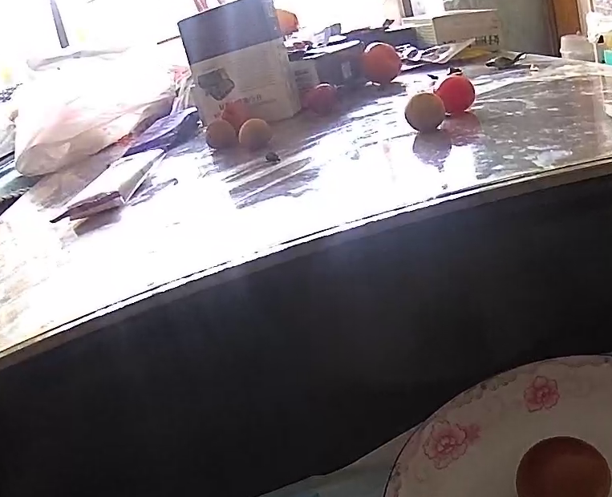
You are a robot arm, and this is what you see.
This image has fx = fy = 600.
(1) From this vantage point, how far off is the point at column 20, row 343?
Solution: About 23.8 cm
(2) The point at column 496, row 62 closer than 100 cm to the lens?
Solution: Yep
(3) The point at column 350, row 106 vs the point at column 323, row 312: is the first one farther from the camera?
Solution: Yep
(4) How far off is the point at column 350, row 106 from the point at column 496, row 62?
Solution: About 18.0 cm
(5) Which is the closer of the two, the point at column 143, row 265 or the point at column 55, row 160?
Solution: The point at column 143, row 265
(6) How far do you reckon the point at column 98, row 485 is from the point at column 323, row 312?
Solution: About 15.0 cm
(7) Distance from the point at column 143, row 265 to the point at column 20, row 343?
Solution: About 6.7 cm
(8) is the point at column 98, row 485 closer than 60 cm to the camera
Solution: Yep
